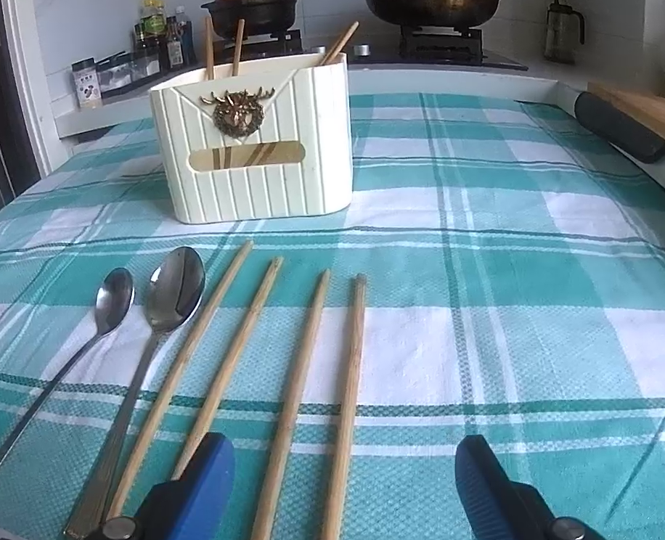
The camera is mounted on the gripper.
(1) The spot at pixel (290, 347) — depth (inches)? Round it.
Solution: 9
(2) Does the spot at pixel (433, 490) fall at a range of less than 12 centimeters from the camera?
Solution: No
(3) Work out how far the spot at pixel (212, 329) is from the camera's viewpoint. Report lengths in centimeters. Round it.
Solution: 26
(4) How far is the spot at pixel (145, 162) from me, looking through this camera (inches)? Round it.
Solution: 23
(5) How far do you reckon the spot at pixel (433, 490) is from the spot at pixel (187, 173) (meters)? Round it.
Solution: 0.31
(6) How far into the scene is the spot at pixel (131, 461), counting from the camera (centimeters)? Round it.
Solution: 17
